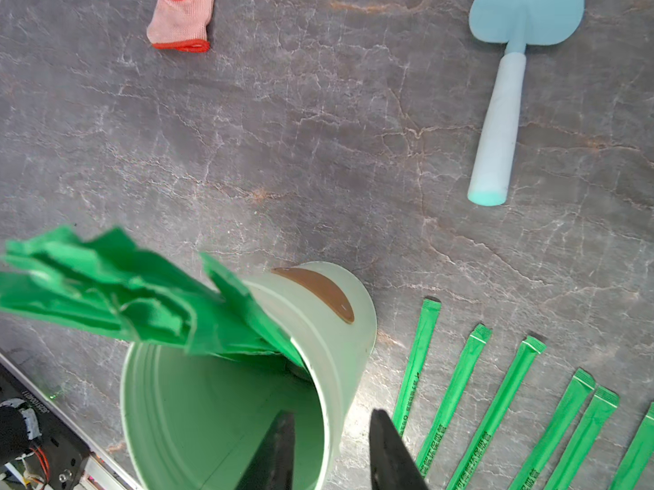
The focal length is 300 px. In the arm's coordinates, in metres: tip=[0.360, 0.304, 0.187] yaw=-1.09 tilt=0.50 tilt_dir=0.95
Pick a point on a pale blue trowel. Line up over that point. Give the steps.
Pale blue trowel: at (520, 23)
Spot straight below the gripper: (376, 320)
Offset right in the picture ≈ 0.104 m
Offset up in the picture ≈ 0.210 m
Picture right, in the arm's axes = (cos(yaw), sin(yaw)) = (cos(-1.09), sin(-1.09)) = (0.462, -0.887)
Picture up, in the arm's axes = (-sin(yaw), cos(yaw)) = (0.887, 0.462)
Move = offset right × picture right + offset up × picture up = 0.104 × (0.462, -0.887) + 0.210 × (0.887, 0.462) = (0.234, 0.005) m
New position = tip + move = (0.360, 0.304) + (0.234, 0.005) = (0.594, 0.309) m
Distance to move = √(0.234² + 0.005²) = 0.234 m
Lined up before moving (within 0.02 m)? 0.234 ≥ 0.02, so no
